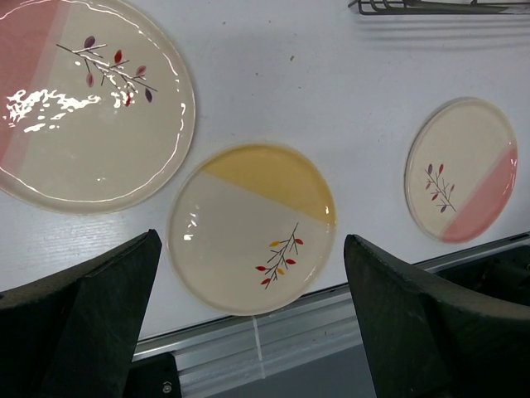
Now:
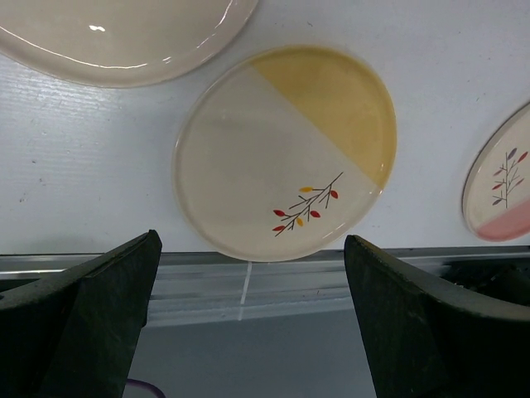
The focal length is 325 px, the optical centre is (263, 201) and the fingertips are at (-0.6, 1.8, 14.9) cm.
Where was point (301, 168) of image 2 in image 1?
[264, 228]
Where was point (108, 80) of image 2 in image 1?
[112, 207]
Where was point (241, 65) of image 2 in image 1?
[195, 172]
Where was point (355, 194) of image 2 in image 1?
[316, 236]
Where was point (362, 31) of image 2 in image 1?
[270, 127]
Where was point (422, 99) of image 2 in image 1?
[335, 153]
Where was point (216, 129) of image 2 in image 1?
[192, 219]
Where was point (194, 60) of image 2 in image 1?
[164, 178]
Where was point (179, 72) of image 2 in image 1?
[156, 189]
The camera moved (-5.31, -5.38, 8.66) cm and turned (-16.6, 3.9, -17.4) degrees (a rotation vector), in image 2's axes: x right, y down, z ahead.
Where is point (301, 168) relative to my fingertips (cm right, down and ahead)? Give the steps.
Same point in image 1: (264, 228)
Lens distortion: small
Corrected for the turn = (264, 228) rotated by (16.6, -3.9, 17.4) degrees = (248, 130)
Shift in x = 248 − 301 = -53 px
Pixels from centre = 248 − 263 = -15 px
Depth = (focal length × move right − pixels from centre × move ahead) / shift = (325 × (-5.31) − (-15) × 8.66) / (-53) = (-1725.75 − (-129.9)) / (-53) = -1595.85 / (-53) = 30.1 cm
Right of the camera = (x − centre x) × depth / focal length = (301 − 263) × 30.1 / 325 = 3.5 cm
Down from the camera = (y − centre y) × depth / focal length = (168 − 201) × 30.1 / 325 = -3.1 cm
Offset = (right, down, depth) − fingertips = (3.5, -3.1, 30.1) − (-0.6, 1.8, 14.9) = (4.1, -4.9, 15.2) cm
Is that point where the fingertips would close? no
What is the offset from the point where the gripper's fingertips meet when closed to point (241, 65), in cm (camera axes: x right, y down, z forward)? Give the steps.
Same point in image 1: (195, 172)
Lens distortion: small
Corrected for the turn = (195, 172) rotated by (16.6, -3.9, 17.4) degrees = (193, 46)
Shift in x = 193 − 241 = -48 px
Pixels from centre = 193 − 263 = -70 px
Depth = (focal length × move right − pixels from centre × move ahead) / shift = (325 × (-5.31) − (-70) × 8.66) / (-48) = (-1725.75 − (-606.2)) / (-48) = -1119.55 / (-48) = 23.3 cm
Right of the camera = (x − centre x) × depth / focal length = (241 − 263) × 23.3 / 325 = -1.6 cm
Down from the camera = (y − centre y) × depth / focal length = (65 − 201) × 23.3 / 325 = -9.8 cm
Offset = (right, down, depth) − fingertips = (-1.6, -9.8, 23.3) − (-0.6, 1.8, 14.9) = (-1.0, -11.6, 8.4) cm
Is that point where the fingertips would close? no
